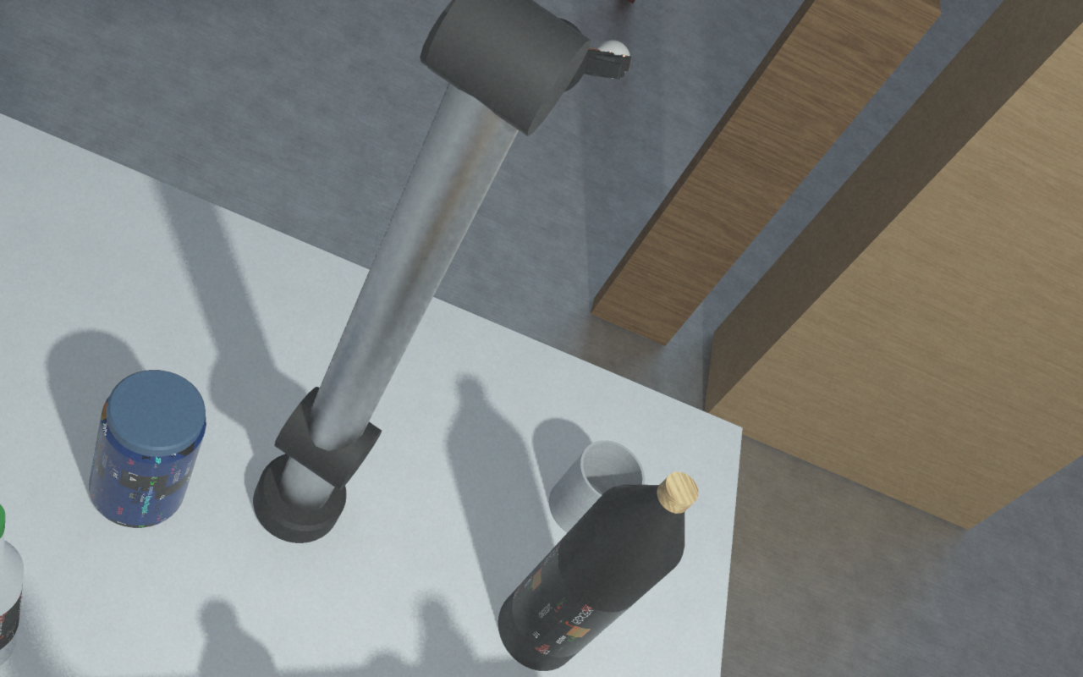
Check whether pixel (215, 523) lies at a greater depth than pixel (827, 493).
1. No 2. Yes
1.
How much distance lies between pixel (215, 523) and pixel (459, 189), point to point?
1. 523mm 2. 337mm
1.
What's the depth of the jar @ (146, 448) in this frame?
1. 937mm 2. 593mm
1.
What's the z-distance of the bottle @ (596, 571) from the camera?
1. 529mm 2. 969mm
2.
Given pixel (594, 563) and pixel (688, 515), return the one farther from the camera.
1. pixel (688, 515) 2. pixel (594, 563)
1.
